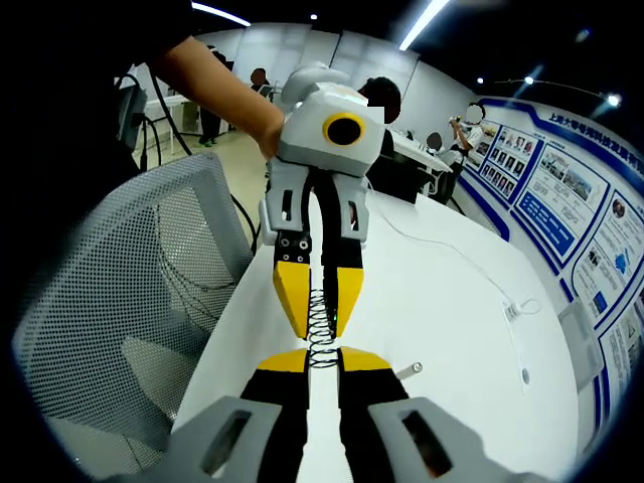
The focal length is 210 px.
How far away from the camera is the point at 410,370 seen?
0.601 ft

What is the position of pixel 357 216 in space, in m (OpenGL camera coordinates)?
(0.025, 0.025, -0.162)

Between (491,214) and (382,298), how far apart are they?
3208 millimetres

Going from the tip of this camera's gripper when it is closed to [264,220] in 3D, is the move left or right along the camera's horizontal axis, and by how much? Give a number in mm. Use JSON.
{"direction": "left", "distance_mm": 46}

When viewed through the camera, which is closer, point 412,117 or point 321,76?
point 321,76

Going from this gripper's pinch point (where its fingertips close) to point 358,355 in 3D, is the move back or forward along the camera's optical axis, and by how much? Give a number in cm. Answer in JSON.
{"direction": "back", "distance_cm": 2.9}

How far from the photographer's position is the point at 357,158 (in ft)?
0.50

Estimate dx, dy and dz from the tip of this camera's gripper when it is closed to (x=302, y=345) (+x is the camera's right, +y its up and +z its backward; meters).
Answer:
(-0.031, -0.051, -0.102)

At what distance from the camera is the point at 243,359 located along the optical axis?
0.638 ft

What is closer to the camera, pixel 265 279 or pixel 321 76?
pixel 321 76

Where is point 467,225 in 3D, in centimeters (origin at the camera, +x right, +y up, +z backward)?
(55.5, 9.1, -69.4)

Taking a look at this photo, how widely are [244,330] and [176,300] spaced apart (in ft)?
0.32

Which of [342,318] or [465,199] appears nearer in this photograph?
[342,318]

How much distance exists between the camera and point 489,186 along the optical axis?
2.50m

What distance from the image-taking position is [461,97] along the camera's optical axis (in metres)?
3.01

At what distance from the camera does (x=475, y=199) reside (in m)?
2.88

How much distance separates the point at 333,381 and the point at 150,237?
256mm

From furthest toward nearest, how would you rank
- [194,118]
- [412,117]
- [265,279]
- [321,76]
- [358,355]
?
[412,117] > [194,118] > [265,279] > [321,76] > [358,355]

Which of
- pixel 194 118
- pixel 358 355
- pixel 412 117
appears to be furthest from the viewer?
pixel 412 117

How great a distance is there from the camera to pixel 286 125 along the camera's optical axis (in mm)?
131

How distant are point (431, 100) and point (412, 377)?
16.427 feet

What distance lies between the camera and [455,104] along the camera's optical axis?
3.16 metres

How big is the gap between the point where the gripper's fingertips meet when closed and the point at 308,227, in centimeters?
8.1

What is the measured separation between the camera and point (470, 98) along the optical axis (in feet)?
9.66

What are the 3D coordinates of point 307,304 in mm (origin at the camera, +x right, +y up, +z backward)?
(-11, -33, -123)

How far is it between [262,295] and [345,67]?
15.854 ft

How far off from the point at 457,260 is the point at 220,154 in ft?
9.33
